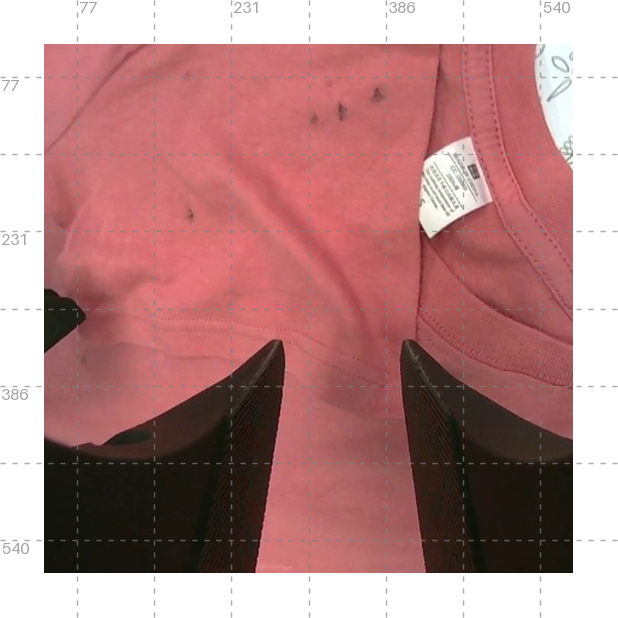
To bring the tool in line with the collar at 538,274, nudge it right.
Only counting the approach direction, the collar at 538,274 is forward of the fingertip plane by 3.5 cm.
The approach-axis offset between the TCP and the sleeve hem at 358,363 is 2.4 cm.
